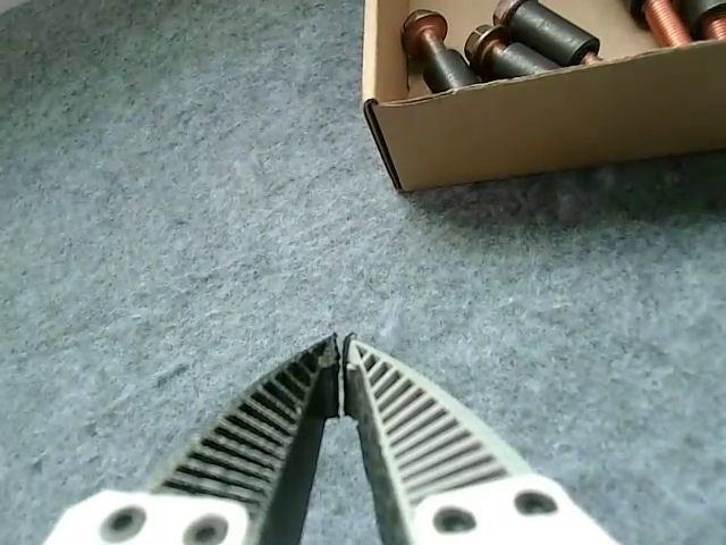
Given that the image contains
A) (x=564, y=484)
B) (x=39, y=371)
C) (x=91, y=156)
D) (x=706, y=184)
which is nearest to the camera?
(x=564, y=484)

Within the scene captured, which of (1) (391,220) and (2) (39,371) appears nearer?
(1) (391,220)

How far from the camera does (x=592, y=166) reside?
190mm

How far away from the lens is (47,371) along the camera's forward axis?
8.82 inches

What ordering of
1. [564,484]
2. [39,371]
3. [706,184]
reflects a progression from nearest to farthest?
[564,484] → [706,184] → [39,371]

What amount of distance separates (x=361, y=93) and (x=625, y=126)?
0.118m

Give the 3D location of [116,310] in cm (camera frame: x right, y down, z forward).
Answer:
(-10.9, 1.7, 22.7)

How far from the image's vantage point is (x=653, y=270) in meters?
0.168

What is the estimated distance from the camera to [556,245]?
0.181m

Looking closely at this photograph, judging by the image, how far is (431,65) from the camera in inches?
8.45

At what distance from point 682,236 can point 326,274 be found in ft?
0.412

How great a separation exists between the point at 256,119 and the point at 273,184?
1.70 inches

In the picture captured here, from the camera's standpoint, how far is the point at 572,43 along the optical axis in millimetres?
190

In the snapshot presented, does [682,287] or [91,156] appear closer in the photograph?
[682,287]

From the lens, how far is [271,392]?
10.8 centimetres

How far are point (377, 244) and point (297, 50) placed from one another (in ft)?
0.424

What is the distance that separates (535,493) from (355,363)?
0.052 meters

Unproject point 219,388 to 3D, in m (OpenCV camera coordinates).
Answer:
(-0.055, 0.044, 0.195)

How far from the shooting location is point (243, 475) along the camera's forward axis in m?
0.086

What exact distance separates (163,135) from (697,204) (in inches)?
9.53

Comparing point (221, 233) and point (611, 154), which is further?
point (221, 233)

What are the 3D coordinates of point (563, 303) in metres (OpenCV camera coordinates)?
(0.067, 0.011, 0.172)

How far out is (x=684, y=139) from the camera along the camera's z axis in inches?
7.00
